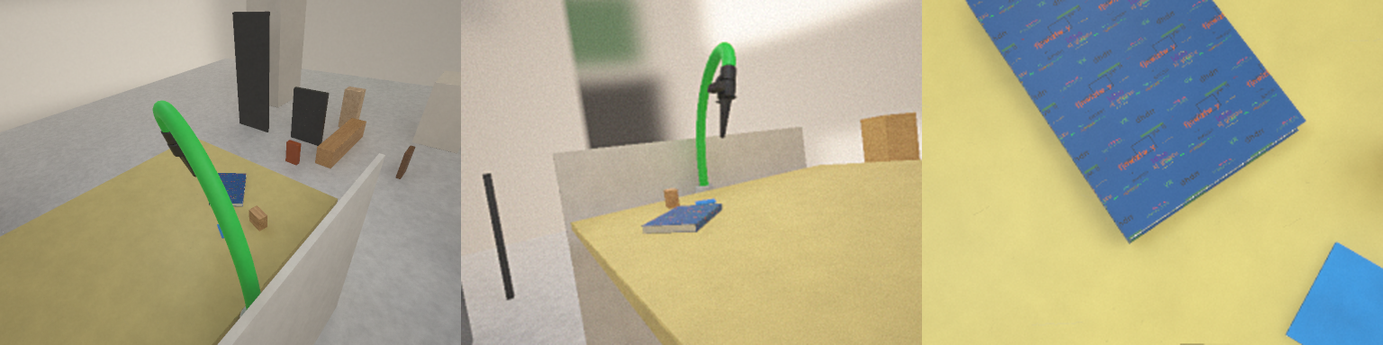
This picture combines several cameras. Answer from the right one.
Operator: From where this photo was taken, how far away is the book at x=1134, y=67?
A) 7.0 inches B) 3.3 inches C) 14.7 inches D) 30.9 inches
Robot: C
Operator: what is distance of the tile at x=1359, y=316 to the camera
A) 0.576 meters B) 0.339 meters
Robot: B
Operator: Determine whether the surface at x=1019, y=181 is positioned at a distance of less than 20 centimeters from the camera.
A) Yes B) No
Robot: B
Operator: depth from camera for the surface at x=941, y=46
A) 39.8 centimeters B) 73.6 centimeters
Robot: A
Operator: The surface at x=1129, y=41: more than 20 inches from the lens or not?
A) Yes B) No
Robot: B
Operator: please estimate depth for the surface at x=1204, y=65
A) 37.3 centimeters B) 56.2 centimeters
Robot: A
